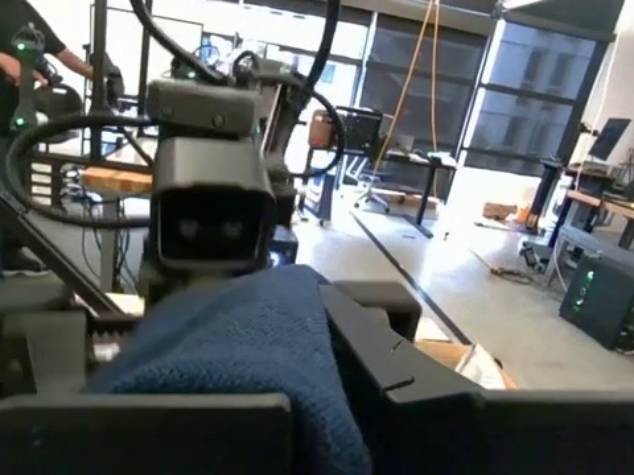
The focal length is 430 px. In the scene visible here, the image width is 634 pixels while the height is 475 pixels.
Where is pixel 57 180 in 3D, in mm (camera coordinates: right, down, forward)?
(-1004, -222, 1566)

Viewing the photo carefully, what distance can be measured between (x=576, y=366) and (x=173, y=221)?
10.030ft

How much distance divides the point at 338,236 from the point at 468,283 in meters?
1.180

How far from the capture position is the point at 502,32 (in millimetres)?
4749

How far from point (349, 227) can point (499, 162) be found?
7.017 feet

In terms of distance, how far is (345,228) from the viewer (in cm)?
432.3

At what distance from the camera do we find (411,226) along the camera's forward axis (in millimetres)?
4914

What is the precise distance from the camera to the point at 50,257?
1.708 ft

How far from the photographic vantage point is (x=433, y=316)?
2914mm

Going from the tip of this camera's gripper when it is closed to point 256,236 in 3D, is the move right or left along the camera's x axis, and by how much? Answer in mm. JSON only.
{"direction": "left", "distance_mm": 27}

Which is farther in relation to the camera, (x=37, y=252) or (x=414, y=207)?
(x=414, y=207)

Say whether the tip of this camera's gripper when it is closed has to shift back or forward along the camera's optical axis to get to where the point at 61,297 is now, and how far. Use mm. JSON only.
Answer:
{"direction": "forward", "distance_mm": 43}

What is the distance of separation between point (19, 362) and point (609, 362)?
3.347 meters

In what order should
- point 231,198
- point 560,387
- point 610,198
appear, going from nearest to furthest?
point 231,198, point 560,387, point 610,198

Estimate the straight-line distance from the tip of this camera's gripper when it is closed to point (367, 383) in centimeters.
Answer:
4.5

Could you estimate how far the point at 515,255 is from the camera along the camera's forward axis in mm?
4433

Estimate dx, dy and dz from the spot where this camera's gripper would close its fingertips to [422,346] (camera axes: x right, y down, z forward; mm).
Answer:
(161, 152, 574)

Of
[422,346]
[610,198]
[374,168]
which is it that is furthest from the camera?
[374,168]

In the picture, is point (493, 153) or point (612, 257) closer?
point (612, 257)

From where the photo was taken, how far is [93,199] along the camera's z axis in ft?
5.147

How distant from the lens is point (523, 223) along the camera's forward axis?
5301 millimetres

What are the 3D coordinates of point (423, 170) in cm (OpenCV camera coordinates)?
(117.4, -74.6, 490.7)

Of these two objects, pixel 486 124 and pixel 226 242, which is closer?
pixel 226 242

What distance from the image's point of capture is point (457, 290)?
3424mm

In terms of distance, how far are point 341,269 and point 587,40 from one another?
3.910m

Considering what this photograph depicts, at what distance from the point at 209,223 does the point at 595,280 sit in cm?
355.5

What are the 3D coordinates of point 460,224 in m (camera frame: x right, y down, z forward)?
(1.651, -0.147, 5.148)
